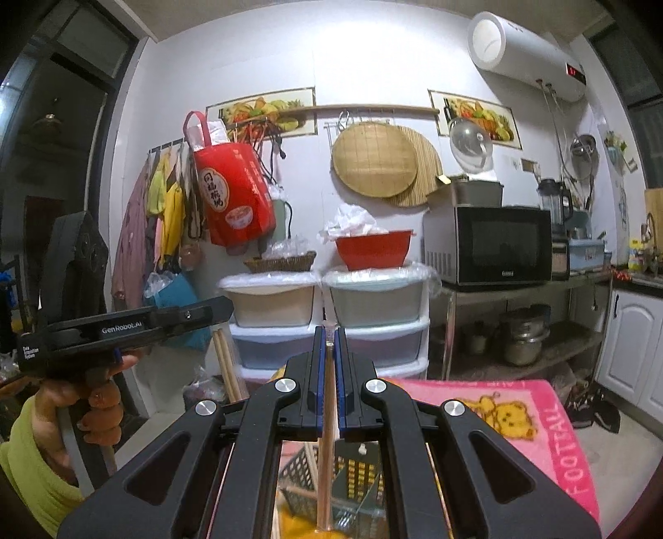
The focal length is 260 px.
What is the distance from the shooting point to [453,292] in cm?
72.0

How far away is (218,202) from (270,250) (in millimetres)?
269

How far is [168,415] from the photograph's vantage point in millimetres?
1190

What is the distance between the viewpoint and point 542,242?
64.6 centimetres

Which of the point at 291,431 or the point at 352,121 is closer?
the point at 291,431

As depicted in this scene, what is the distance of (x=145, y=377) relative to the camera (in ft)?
3.802

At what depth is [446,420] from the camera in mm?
60

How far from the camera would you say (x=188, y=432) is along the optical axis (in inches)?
2.14

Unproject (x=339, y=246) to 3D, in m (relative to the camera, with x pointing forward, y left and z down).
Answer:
(0.870, -0.036, -0.091)

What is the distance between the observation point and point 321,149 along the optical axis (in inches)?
41.86

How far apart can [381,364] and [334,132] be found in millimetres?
1003

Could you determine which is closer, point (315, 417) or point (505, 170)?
point (315, 417)

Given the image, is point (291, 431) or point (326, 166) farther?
point (326, 166)

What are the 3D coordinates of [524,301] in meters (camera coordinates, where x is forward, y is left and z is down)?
(1.105, -1.092, 0.158)

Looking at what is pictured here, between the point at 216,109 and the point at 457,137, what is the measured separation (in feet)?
4.108

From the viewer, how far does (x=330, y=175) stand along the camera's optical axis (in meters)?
1.075

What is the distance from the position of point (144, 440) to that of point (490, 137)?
8.477 ft

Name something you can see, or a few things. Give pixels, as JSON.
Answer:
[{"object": "blanket", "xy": [539, 415]}, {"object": "single chopstick", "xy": [327, 456]}]
